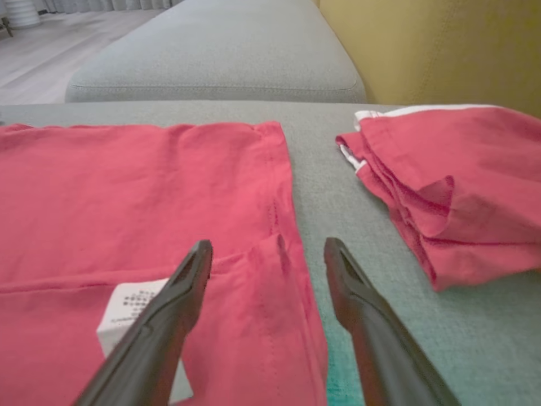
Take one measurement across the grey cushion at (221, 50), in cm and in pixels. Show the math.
Physical size ≈ 48.2 cm
Endpoints: (102, 50), (345, 51)
Size in pixels = √((345 − 102)² + (51 − 50)²) = 243 px
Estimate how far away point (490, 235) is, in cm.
12.4
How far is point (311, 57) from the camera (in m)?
0.492
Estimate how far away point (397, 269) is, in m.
0.146
